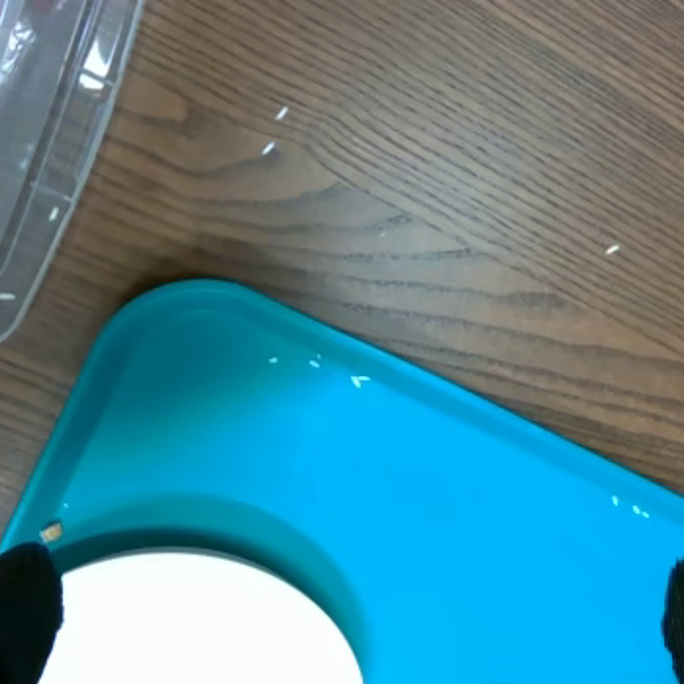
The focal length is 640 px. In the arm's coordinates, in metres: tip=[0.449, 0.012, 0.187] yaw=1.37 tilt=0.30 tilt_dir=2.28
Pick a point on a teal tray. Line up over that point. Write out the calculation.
Teal tray: pixel (265, 443)
Where the gripper would land: (281, 339)
Offset right in the picture ≈ -0.007 m
Offset up in the picture ≈ -0.048 m
Picture right, in the arm's axes = (cos(yaw), sin(yaw)) = (cos(1.37), sin(1.37)) = (0.199, 0.980)
Picture up, in the arm's axes = (-sin(yaw), cos(yaw)) = (-0.980, 0.199)
Move = offset right × picture right + offset up × picture up = -0.007 × (0.199, 0.980) + (-0.048) × (-0.980, 0.199) = (0.046, -0.016) m
Target = tip + move = (0.449, 0.012) + (0.046, -0.016) = (0.495, -0.004) m
Distance to move = √(0.046² + (-0.016)²) = 0.049 m
Lined up to begin with (within 0.02 m)? 0.049 ≥ 0.02, so no
